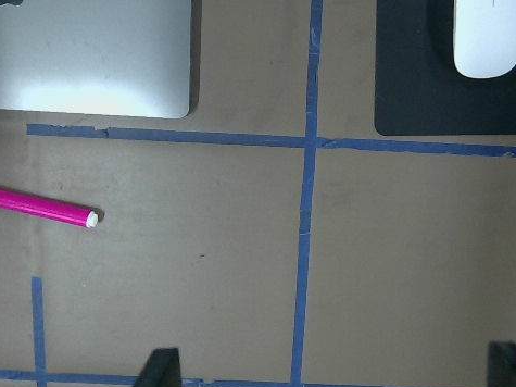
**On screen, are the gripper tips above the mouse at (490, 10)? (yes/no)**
no

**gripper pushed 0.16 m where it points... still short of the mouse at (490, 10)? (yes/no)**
yes

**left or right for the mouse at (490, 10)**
right

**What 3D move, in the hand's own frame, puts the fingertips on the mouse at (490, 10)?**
0.146 m right, then 0.167 m up, then 0.261 m forward

